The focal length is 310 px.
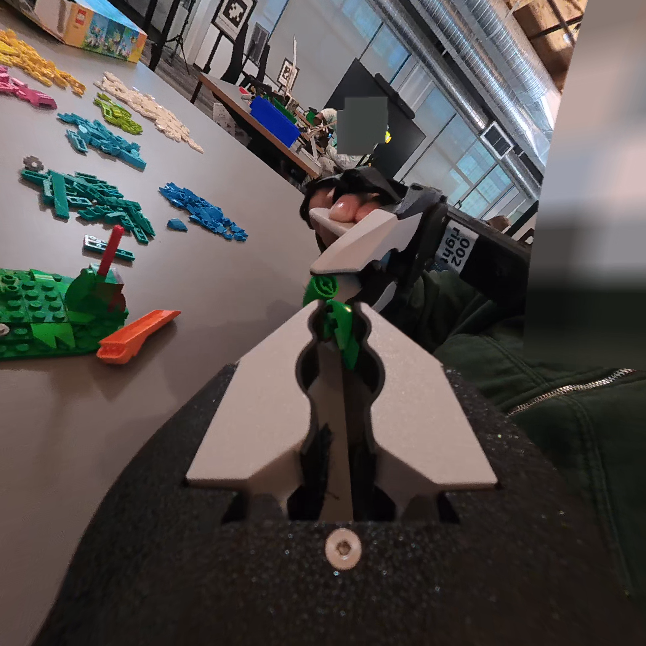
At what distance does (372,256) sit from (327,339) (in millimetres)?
58

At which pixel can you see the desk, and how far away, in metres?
(219,271), 0.340 metres

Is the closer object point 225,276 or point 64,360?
point 64,360

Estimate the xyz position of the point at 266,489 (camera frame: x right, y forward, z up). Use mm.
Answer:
(-12, 64, -35)

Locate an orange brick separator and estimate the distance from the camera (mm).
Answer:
(134, 336), 191 mm

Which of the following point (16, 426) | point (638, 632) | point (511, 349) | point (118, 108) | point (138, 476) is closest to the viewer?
point (638, 632)

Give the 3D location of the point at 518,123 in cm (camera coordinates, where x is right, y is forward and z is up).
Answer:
(298.3, 462.0, 300.5)

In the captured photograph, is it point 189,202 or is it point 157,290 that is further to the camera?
point 189,202

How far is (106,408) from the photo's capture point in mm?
170

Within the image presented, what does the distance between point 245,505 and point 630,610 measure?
0.07 metres

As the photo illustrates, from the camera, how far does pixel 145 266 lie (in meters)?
0.27

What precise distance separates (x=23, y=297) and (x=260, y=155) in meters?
2.05

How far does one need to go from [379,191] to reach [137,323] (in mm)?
181

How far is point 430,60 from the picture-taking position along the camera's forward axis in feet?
16.51

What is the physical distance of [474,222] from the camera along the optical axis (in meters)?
0.25

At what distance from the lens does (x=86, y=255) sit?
0.787 feet

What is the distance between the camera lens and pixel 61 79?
41.4 centimetres

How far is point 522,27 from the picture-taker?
409.1 centimetres

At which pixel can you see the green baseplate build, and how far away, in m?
[25,310], 0.172 m

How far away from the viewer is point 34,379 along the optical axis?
0.16m
